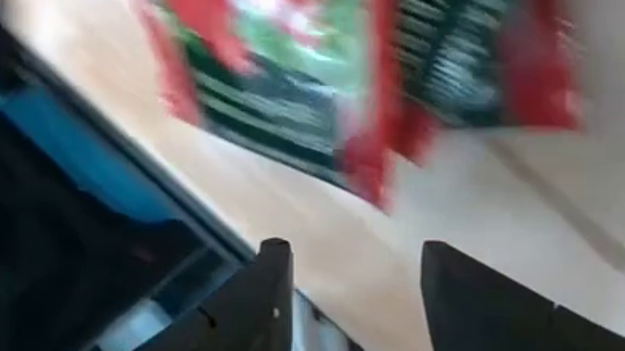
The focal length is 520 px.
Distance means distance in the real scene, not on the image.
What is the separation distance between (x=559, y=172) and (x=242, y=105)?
0.063 meters

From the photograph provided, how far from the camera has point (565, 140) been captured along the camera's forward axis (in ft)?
0.295

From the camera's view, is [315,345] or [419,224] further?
[315,345]

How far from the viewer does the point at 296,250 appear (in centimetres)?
16.2

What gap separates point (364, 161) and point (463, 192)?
2.5cm

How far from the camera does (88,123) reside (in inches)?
7.25

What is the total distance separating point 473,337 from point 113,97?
0.132m

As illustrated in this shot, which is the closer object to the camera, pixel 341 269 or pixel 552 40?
pixel 552 40

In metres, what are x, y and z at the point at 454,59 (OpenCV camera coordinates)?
(0.024, -0.020, 0.087)

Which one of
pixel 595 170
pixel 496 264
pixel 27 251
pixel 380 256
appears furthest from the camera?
pixel 27 251

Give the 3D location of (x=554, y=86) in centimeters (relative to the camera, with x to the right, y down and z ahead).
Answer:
(4.0, -1.5, 8.5)

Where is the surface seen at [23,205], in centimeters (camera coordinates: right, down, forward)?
(-30.1, 3.1, 53.1)

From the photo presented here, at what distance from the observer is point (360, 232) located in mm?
138

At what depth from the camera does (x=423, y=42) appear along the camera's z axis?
8.5 centimetres

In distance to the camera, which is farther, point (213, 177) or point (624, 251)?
point (213, 177)

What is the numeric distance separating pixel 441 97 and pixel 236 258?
11.5 centimetres

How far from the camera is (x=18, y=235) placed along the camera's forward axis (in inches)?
20.44

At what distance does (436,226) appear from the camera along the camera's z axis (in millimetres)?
121

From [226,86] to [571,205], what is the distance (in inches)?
2.83

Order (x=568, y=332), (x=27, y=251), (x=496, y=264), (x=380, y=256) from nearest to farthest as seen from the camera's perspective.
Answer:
1. (x=568, y=332)
2. (x=496, y=264)
3. (x=380, y=256)
4. (x=27, y=251)

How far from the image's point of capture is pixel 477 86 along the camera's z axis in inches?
3.54

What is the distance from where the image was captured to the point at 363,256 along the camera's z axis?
14.4cm
